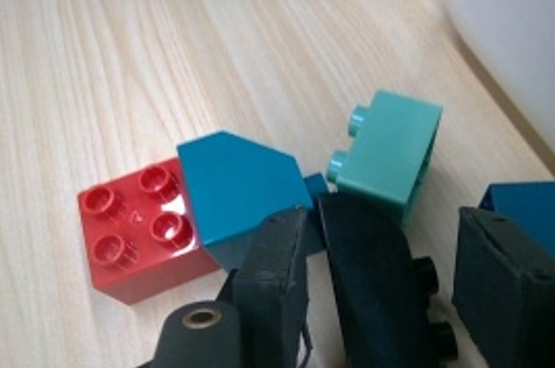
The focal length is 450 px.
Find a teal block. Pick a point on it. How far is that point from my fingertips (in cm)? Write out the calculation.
Where the fingertips would meet: pixel (378, 239), depth: about 11.2 cm
Teal block: pixel (375, 172), depth: about 11.4 cm
Forward = object depth - fingertip depth = 11.4 - 11.2 = 0.2 cm
Right of the fingertips: about -0.1 cm
Down from the fingertips: about -1.7 cm
Distance = sqrt(forward^2 + right^2 + down^2) = sqrt(0.2^2 + (-0.1)^2 + (-1.7)^2) = 1.7 cm
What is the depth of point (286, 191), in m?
0.113
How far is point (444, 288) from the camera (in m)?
0.125
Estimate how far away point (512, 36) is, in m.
0.131
